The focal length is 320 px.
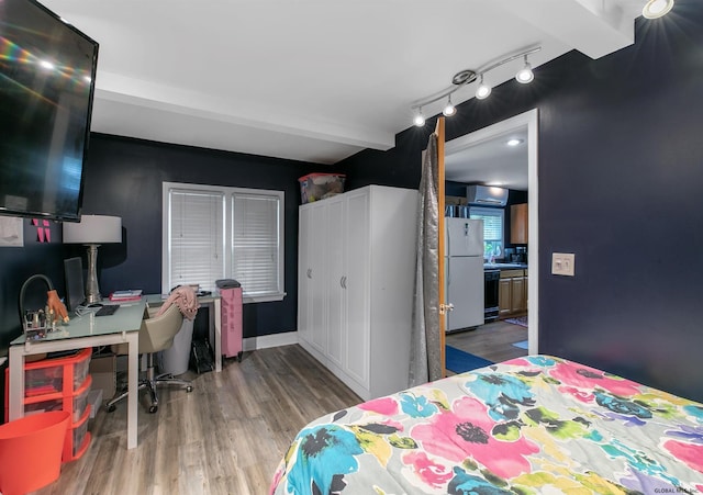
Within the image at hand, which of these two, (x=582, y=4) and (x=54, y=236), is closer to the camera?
(x=582, y=4)

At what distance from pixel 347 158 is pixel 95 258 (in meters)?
2.92

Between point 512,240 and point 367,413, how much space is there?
6.01m

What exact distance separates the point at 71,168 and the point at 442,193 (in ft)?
6.68

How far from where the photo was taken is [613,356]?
5.34 feet

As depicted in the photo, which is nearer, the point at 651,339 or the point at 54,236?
the point at 651,339

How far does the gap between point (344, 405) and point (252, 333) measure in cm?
180

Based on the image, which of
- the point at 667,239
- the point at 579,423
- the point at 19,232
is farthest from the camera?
the point at 19,232

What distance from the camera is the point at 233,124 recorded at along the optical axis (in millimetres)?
2891

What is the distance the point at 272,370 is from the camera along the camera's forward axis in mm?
3375

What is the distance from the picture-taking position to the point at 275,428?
2.36 meters

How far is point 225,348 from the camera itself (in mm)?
3510

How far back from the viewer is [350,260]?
9.61 feet

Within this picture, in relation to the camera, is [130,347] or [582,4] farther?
[130,347]

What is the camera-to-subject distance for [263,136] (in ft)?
10.6

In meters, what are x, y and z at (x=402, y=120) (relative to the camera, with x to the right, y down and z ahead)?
(0.47, -1.17, 2.90)

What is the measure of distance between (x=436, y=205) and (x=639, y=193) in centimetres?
105

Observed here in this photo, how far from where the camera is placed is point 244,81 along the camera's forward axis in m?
2.22

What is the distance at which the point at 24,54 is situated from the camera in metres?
1.09

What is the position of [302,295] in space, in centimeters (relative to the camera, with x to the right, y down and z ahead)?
(-63, 62, 406)

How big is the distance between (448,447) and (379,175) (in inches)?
114

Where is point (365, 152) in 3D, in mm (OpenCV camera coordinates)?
(163, -1133, 3736)

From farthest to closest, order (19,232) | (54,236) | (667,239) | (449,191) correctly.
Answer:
(449,191)
(54,236)
(19,232)
(667,239)
